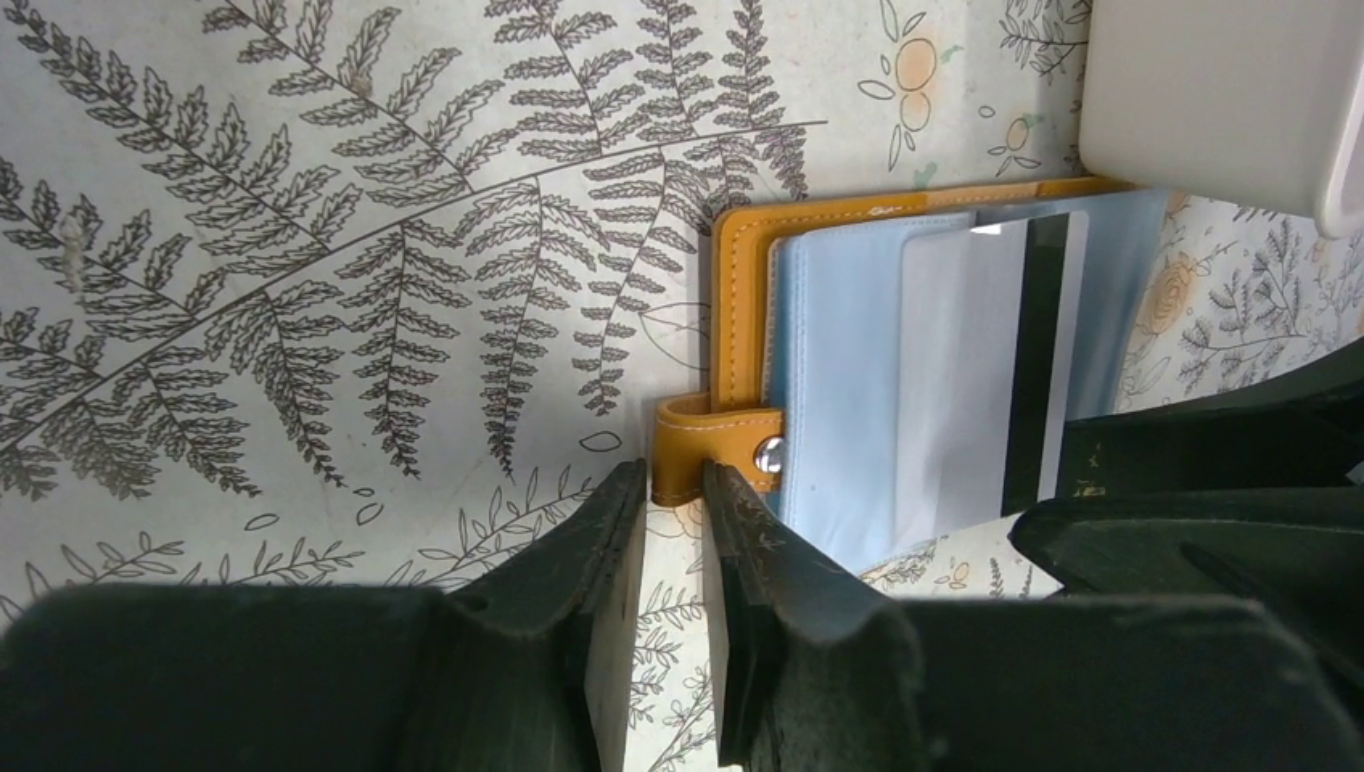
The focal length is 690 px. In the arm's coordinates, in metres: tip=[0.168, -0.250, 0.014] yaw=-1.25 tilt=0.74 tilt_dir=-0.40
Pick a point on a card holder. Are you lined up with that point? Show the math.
Card holder: pixel (718, 425)
Going straight down, the gripper lands at: (675, 480)
Error right in the image ~ 0.007 m
Error up in the image ~ 0.012 m
Image right, in the arm's axes = (cos(yaw), sin(yaw)) = (cos(-1.25), sin(-1.25)) = (0.315, -0.949)
Image up, in the arm's axes = (-sin(yaw), cos(yaw)) = (0.949, 0.315)
Move = error right * image right + error up * image up = 0.007 * (0.315, -0.949) + 0.012 * (0.949, 0.315) = (0.014, -0.003) m
Target = tip + move = (0.168, -0.250) + (0.014, -0.003) = (0.182, -0.253) m
Distance to move = sqrt(0.014**2 + (-0.003)**2) = 0.014 m
Lined up (within 0.02 m)? 0.014 < 0.02, so yes
